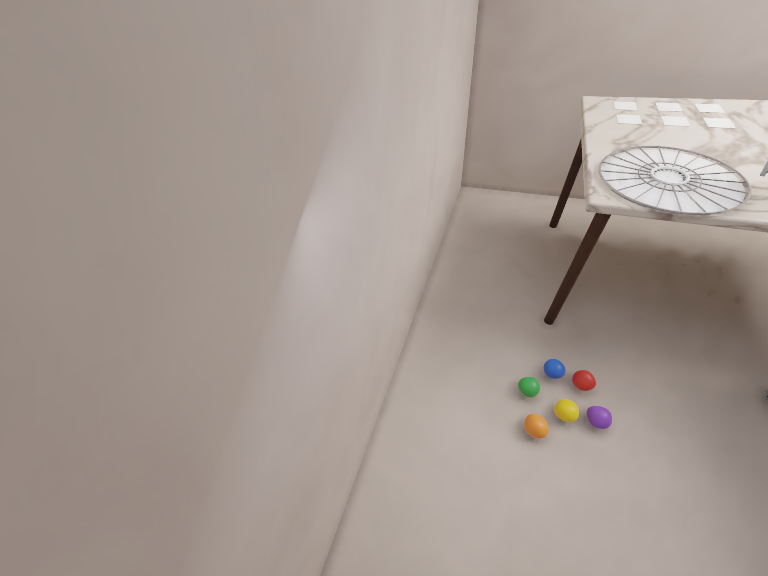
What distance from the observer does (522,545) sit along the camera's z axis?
43.16 inches

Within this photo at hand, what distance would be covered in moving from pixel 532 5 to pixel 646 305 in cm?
165.8

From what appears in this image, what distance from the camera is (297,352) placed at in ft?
2.136

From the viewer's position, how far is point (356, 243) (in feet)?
2.696

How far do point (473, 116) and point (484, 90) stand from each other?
164 millimetres

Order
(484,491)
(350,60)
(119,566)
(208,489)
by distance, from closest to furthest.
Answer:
1. (119,566)
2. (208,489)
3. (350,60)
4. (484,491)

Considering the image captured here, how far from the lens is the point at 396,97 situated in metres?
0.879

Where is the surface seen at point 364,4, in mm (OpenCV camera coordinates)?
(-38, -554, 625)

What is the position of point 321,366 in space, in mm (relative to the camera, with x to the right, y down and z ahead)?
(-151, 189, 772)

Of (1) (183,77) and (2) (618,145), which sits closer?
(1) (183,77)

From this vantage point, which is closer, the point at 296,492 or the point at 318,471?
the point at 296,492

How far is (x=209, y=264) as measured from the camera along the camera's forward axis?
0.402 m

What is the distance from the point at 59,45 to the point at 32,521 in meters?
0.391

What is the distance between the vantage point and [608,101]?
1.553 metres

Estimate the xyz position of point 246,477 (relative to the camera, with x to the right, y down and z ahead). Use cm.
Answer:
(-24.5, 33.8, 57.0)

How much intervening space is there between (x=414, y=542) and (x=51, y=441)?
121.0cm

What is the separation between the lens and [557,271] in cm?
187.3

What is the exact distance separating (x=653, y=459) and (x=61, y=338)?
172.6 cm

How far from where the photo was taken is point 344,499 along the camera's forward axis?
119.3cm

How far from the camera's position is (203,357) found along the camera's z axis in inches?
16.64

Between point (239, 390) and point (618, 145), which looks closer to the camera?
point (239, 390)

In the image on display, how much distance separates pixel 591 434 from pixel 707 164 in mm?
1087

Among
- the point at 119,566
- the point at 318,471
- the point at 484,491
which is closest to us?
the point at 119,566
